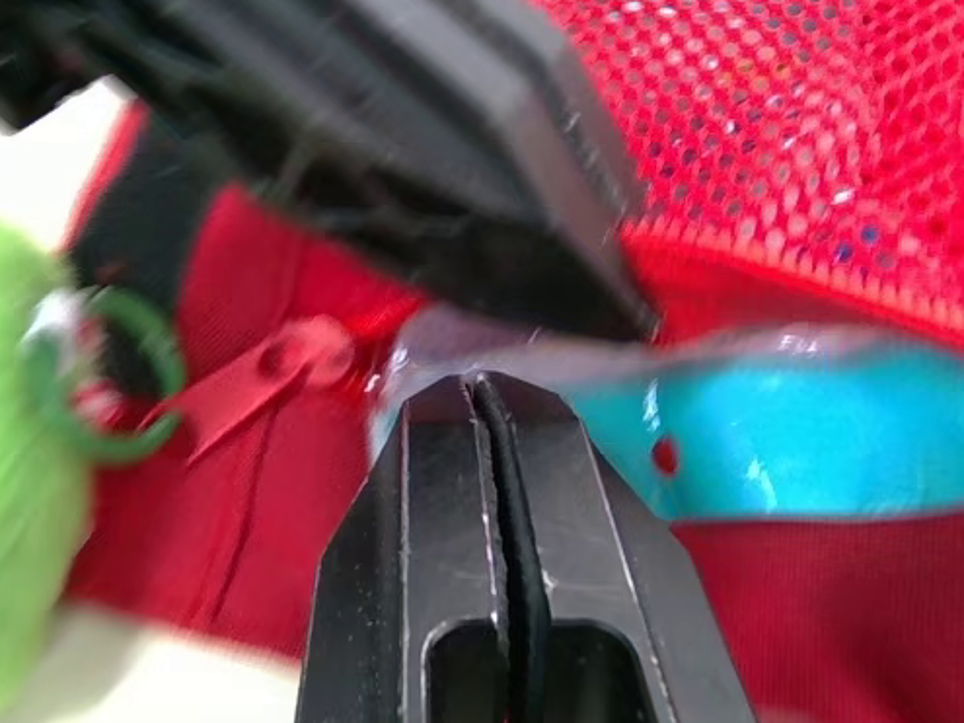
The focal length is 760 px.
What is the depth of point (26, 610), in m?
0.10
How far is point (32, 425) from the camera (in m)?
0.10
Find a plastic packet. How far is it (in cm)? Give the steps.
Location: (805, 419)
Endpoints: (688, 516), (696, 343)
Apparent size = √((696 - 688)² + (516 - 343)²) = 173 px
True size ≈ 2.2 cm
Distance = focal length × true size / apparent size = 760 × 2.2 / 173 = 9.7 cm
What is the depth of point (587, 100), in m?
0.08
